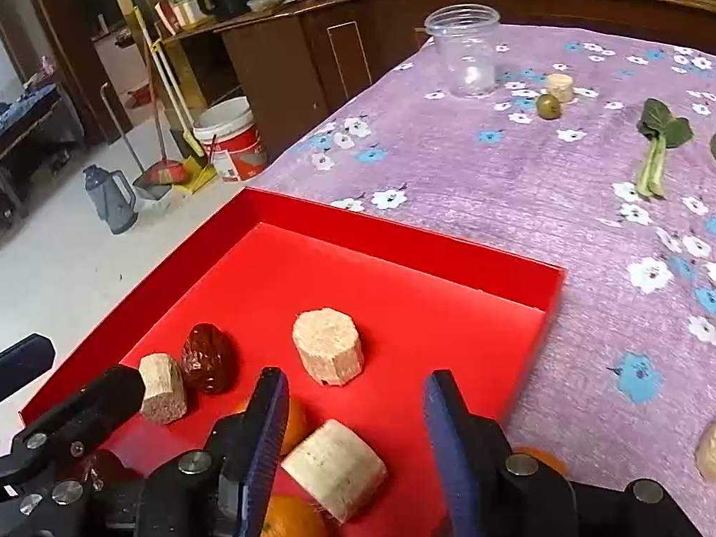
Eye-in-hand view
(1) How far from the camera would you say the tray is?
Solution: It's 24.1 cm away.
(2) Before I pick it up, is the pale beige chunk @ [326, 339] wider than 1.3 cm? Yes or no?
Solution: yes
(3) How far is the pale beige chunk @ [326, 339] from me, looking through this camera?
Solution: That's 21.0 cm.
